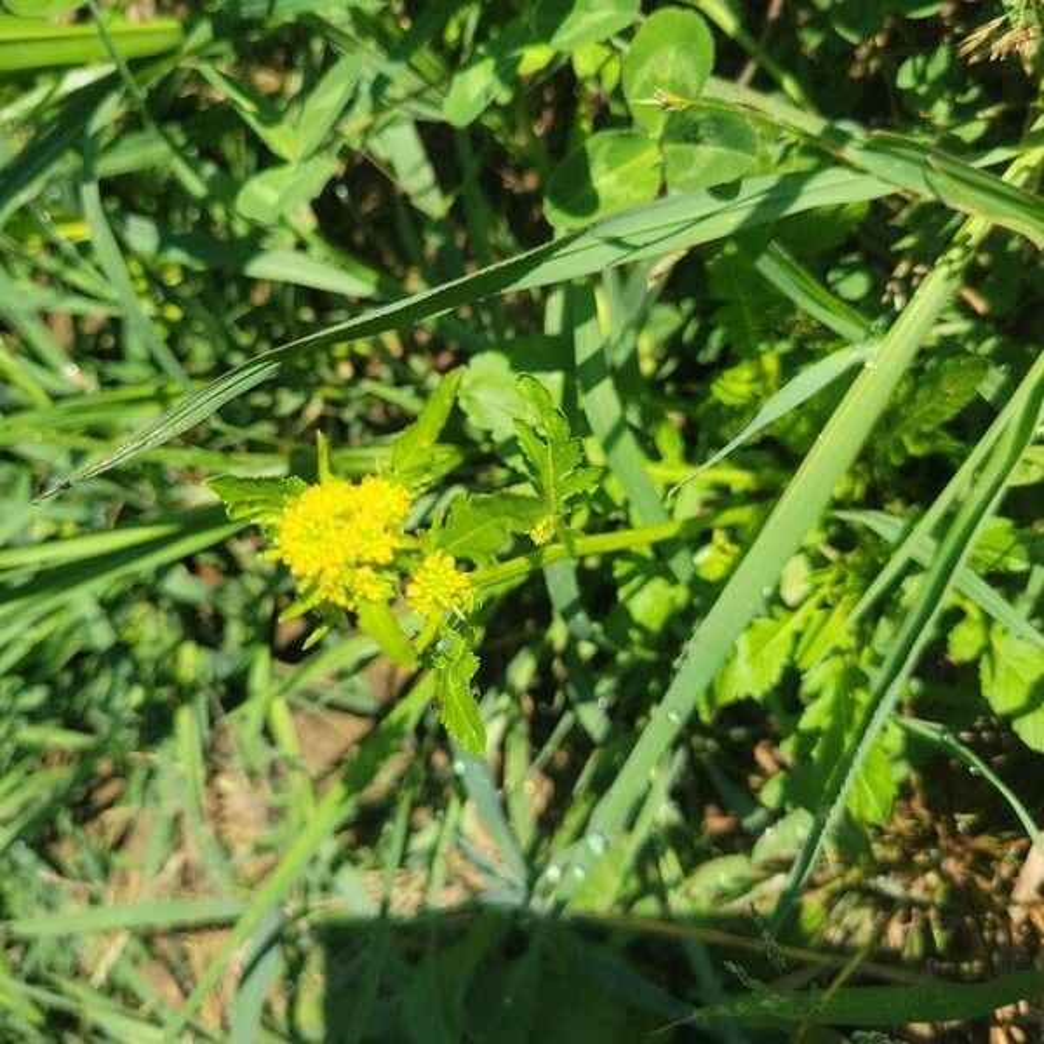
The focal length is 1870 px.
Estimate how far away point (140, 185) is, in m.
0.45
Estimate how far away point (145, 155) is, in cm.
42.0
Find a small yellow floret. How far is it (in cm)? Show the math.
Position in the image: (343, 538)
Edge pixels: (305, 592), (387, 479)
Apparent size = sqrt((387 - 305)^2 + (592 - 479)^2) = 140 px
True size: about 2.3 cm
Distance from the camera = focal length * true size / apparent size = 1870 * 2.3 / 140 = 30.7 cm
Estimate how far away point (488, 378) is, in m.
0.39
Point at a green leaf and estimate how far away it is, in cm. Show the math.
Position in the image: (515, 275)
Edge pixels: (42, 498), (870, 178)
Apparent size = sqrt((870 - 42)^2 + (498 - 178)^2) = 888 px
True size: about 16.1 cm
Distance from the camera = focal length * true size / apparent size = 1870 * 16.1 / 888 = 33.9 cm
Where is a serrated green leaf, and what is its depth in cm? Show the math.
Position in the image: (552, 453)
Edge pixels: (528, 374), (561, 519)
Apparent size = sqrt((561 - 528)^2 + (519 - 374)^2) = 149 px
True size: about 2.6 cm
Distance from the camera = focal length * true size / apparent size = 1870 * 2.6 / 149 = 32.6 cm
